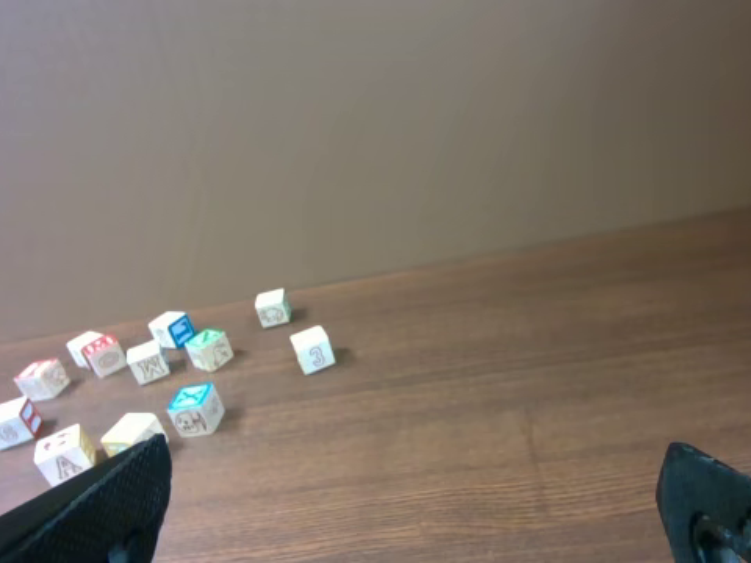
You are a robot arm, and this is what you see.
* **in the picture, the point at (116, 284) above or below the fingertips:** above
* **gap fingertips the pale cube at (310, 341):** 0.37 metres
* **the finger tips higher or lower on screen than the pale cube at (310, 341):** lower
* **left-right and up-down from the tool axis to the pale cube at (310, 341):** 0.10 metres left, 0.17 metres down
